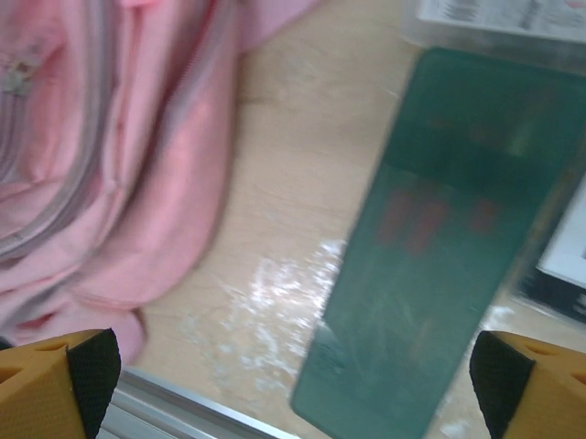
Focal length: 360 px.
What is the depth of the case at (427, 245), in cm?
15.5
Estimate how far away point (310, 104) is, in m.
0.200
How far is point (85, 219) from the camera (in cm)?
20.4
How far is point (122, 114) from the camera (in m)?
0.190
